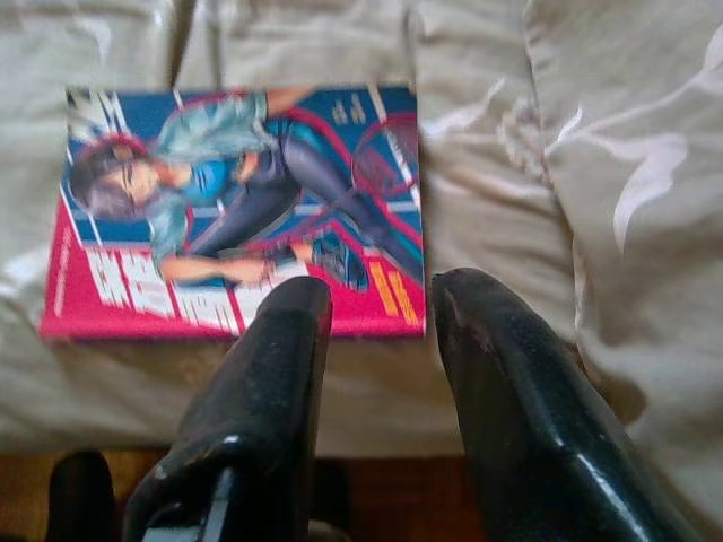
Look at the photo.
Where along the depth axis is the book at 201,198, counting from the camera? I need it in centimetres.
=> That's 25.8 cm.
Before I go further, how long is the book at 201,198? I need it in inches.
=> About 8.1 in, I think.
